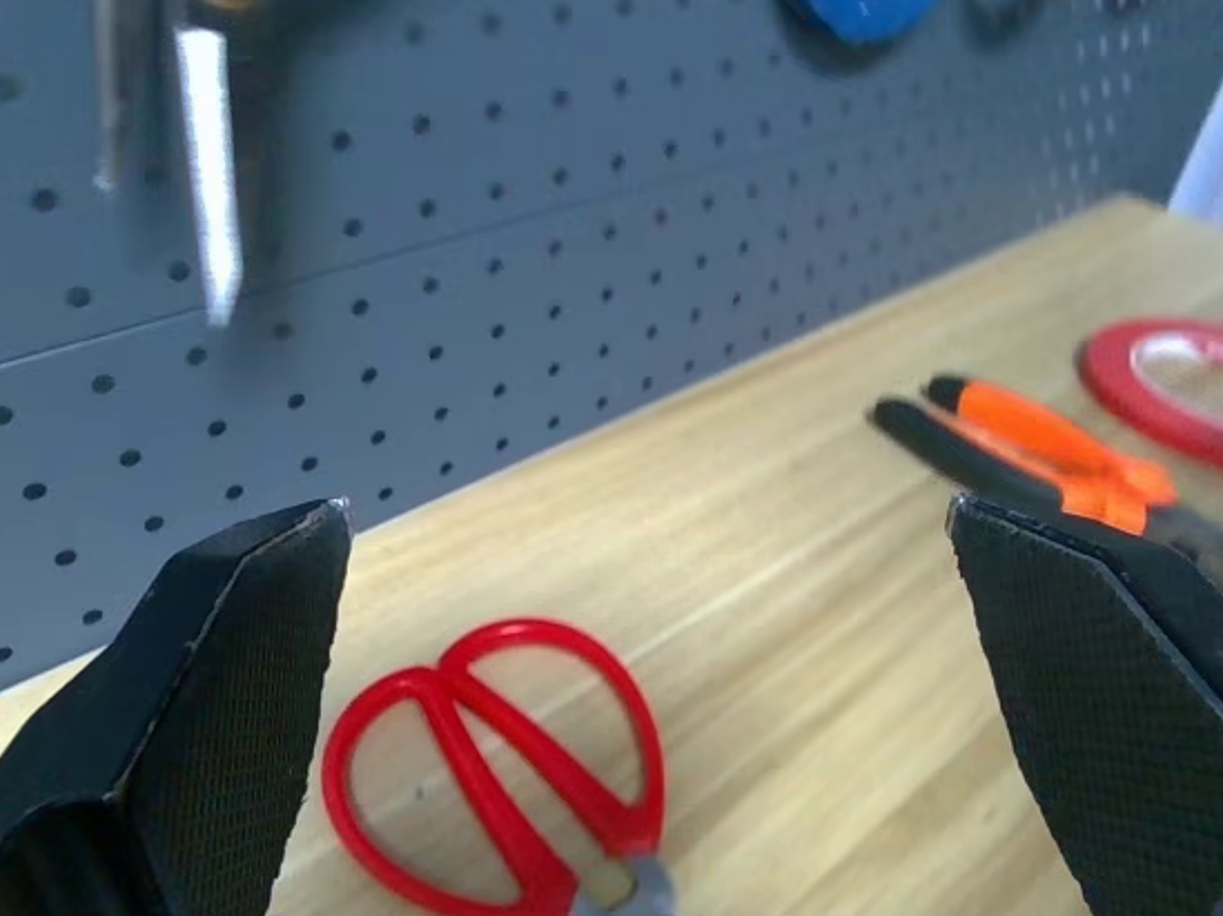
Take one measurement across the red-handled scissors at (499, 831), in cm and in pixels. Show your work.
True size ~ 8.4 cm
Edges: (366, 868), (665, 786)
Size in the image = sqrt((665 - 366)**2 + (868 - 786)**2) = 310 px
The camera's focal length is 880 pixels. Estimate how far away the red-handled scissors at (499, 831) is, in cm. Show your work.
Distance from the camera = focal length * true size / size in the image = 880 * 8.4 / 310 = 23.8 cm
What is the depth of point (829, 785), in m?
0.262
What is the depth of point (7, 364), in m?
0.228
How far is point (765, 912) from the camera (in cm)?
23.4
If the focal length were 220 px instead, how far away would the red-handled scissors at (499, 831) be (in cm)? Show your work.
Distance from the camera = focal length * true size / size in the image = 220 * 8.4 / 310 = 6.0 cm
